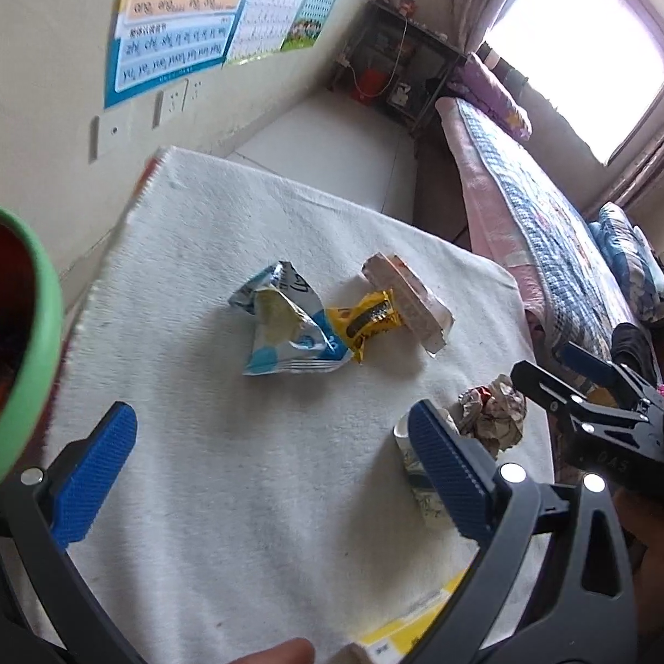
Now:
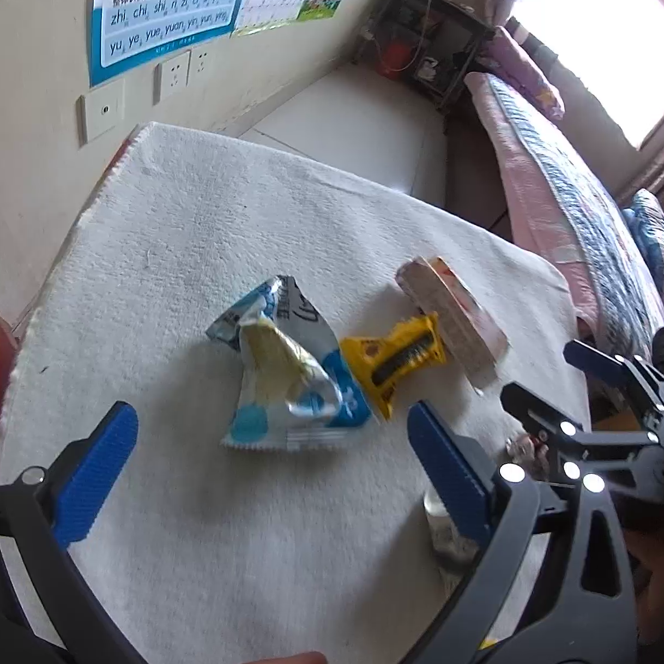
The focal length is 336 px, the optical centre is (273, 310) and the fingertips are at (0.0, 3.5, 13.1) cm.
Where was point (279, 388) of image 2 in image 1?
[283, 333]
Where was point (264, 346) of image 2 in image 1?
[273, 306]
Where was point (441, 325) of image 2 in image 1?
[397, 301]
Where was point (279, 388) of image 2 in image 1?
[284, 333]
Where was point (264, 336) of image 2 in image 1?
[272, 298]
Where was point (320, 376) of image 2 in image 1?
[312, 324]
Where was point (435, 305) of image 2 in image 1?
[392, 287]
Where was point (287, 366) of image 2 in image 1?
[289, 317]
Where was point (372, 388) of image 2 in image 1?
[347, 339]
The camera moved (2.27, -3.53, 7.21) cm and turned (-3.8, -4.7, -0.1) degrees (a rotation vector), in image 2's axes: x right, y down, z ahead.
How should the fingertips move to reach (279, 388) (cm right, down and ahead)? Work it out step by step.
Same point in image 1: (283, 333)
Lens distortion: small
Corrected for the turn = (283, 333) rotated by (3.8, 4.7, 0.1) degrees = (311, 311)
Parallax in y = 311 − 388 = -77 px
Pixels from centre = 311 − 310 = 1 px
Depth = (focal length × move down − pixels from centre × move ahead) / parallax = (336 × (-3.53) − 1 × 7.21) / (-77) = (-1186.08 − 7.21) / (-77) = -1193.29 / (-77) = 15.5 cm
Right of the camera = (x − centre x) × depth / focal length = (279 − 273) × 15.5 / 336 = 0.3 cm
Down from the camera = (y − centre y) × depth / focal length = (388 − 310) × 15.5 / 336 = 3.6 cm
Offset = (right, down, depth) − fingertips = (0.3, 3.6, 15.5) − (0.0, 3.5, 13.1) = (0.3, 0.1, 2.4) cm
Would the fingertips close on that exact spot? no
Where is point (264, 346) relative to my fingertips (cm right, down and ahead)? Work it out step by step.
Same point in image 1: (273, 306)
Lens distortion: small
Corrected for the turn = (273, 306) rotated by (3.8, 4.7, 0.1) degrees = (301, 284)
Parallax in y = 284 − 346 = -62 px
Pixels from centre = 284 − 310 = -26 px
Depth = (focal length × move down − pixels from centre × move ahead) / parallax = (336 × (-3.53) − (-26) × 7.21) / (-62) = (-1186.08 − (-187.46)) / (-62) = -998.62 / (-62) = 16.1 cm
Right of the camera = (x − centre x) × depth / focal length = (264 − 273) × 16.1 / 336 = -0.4 cm
Down from the camera = (y − centre y) × depth / focal length = (346 − 310) × 16.1 / 336 = 1.7 cm
Offset = (right, down, depth) − fingertips = (-0.4, 1.7, 16.1) − (0.0, 3.5, 13.1) = (-0.4, -1.8, 3.0) cm
Would the fingertips close on that exact spot? no
